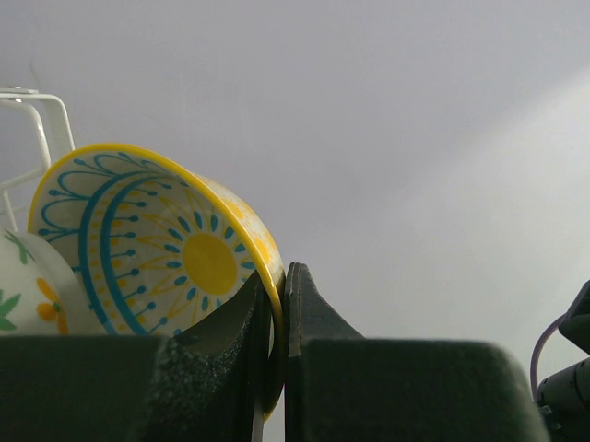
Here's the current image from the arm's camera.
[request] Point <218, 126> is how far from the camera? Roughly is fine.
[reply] ~46 cm
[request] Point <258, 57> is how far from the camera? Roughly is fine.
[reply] ~45 cm
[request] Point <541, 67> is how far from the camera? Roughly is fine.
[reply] ~50 cm
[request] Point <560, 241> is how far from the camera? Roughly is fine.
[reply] ~57 cm
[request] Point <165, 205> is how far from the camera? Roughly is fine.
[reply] ~16 cm
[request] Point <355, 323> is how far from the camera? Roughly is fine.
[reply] ~56 cm
